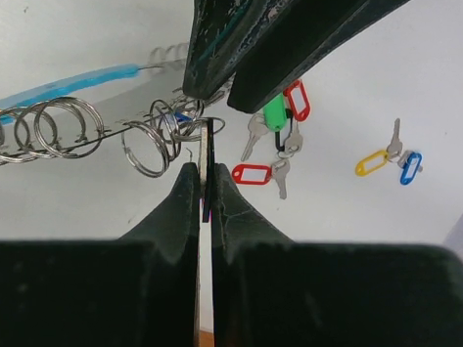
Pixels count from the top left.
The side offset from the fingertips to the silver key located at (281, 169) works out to 7.8 cm right.
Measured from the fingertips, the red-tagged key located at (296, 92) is 25.7 cm away.
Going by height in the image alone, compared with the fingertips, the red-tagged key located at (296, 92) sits higher.
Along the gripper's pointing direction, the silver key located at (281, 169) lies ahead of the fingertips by 14.7 cm.
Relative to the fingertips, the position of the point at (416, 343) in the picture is lower.
